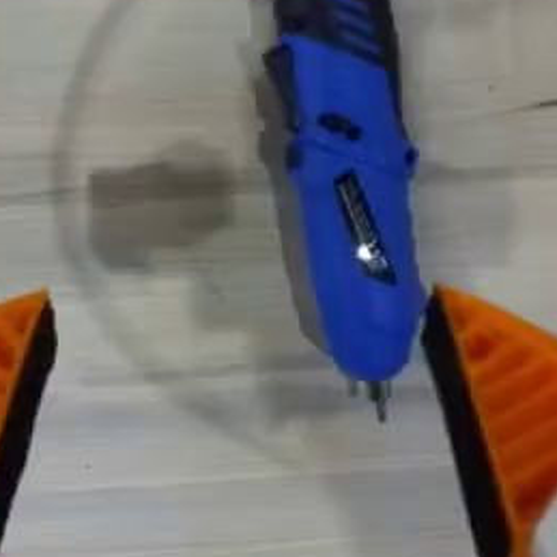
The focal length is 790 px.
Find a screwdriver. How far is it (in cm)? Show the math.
Position in the image: (338, 222)
Edges: (286, 163), (414, 147)
Size in the image = sqrt((414 - 286)^2 + (163 - 147)^2) = 129 px
Physical size: about 5.3 cm
Distance = focal length * physical size / size in the image = 790 * 5.3 / 129 = 32.5 cm
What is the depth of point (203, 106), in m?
0.349
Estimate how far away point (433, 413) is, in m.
0.393
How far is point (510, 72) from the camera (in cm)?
35.1
